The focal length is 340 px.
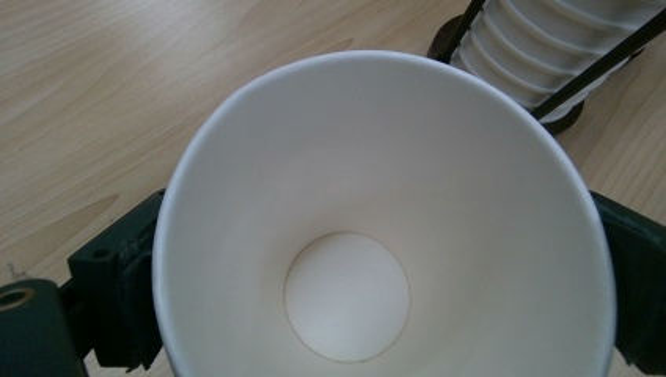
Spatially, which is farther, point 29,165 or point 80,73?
point 80,73

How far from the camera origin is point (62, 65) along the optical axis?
20.1 centimetres

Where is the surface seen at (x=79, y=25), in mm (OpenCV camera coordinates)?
(-160, -103, 214)

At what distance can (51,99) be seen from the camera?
0.191 m

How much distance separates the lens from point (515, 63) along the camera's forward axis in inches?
6.87

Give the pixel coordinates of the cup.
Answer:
(377,228)

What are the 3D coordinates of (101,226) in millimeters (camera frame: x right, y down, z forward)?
(-114, 19, 166)

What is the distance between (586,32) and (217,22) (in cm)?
21.0

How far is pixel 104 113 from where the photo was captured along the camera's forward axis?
0.191m

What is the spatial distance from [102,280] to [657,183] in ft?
0.969

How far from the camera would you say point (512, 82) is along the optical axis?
0.183m

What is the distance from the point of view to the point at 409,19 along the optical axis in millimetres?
252

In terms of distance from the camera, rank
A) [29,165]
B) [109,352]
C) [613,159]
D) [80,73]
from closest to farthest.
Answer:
1. [109,352]
2. [29,165]
3. [80,73]
4. [613,159]

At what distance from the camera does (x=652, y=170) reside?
22.1 cm

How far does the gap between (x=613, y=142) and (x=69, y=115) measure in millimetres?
337

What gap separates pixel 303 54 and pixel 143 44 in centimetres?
10.1

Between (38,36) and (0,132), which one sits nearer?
(0,132)

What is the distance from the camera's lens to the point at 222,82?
20.9 cm
